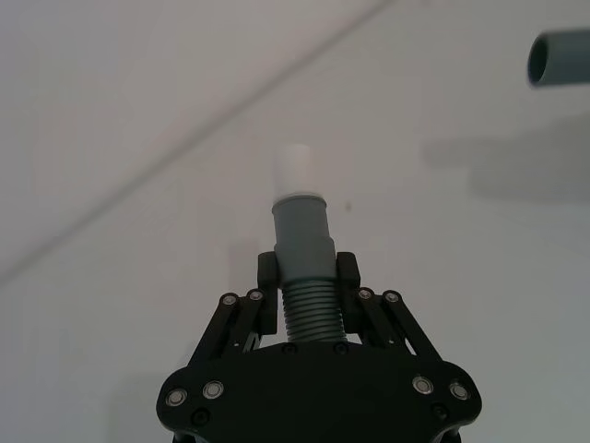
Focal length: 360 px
Question: Which one's nearer, the surface at (419, 187) or the surface at (317, 67)?
Answer: Going with the surface at (419, 187).

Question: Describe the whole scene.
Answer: A black gripper with visible screws reaches up from the bottom of the photo, holding a grey cylindrical part with a ribbed lower section and a white tip. Another grey tube with an open end enters from the upper right. Behind them is a plain pale background with soft shadows and a diagonal line across the left side.

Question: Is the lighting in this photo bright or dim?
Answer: Fairly dim

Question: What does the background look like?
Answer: A plain, pale, off-white surface

Question: Looking at this photo, what's the depth of the grey sleeve at (299, 225)?
Answer: Roughly 17.1 centimeters.

